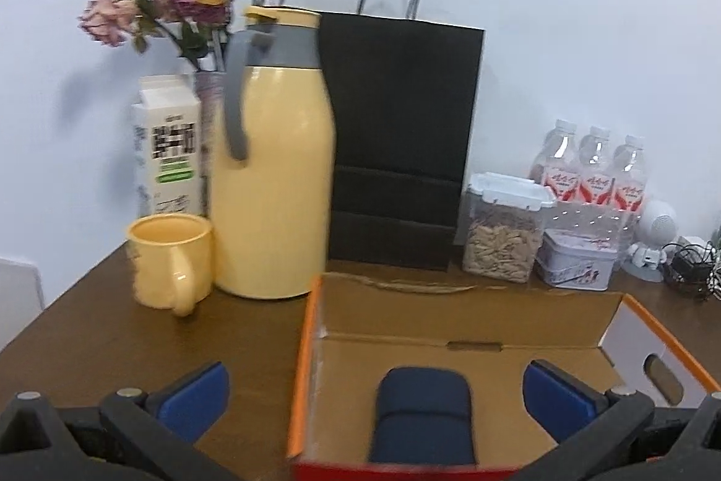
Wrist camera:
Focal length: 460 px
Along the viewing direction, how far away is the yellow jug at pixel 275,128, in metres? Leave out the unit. 0.43
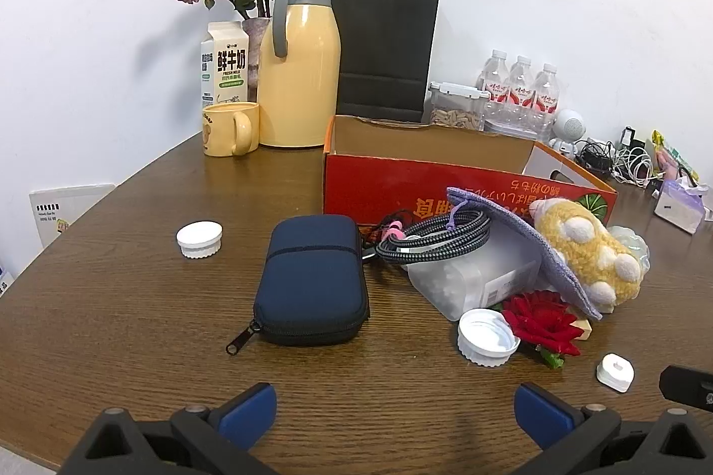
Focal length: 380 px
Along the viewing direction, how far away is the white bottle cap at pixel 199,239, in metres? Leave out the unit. 0.28
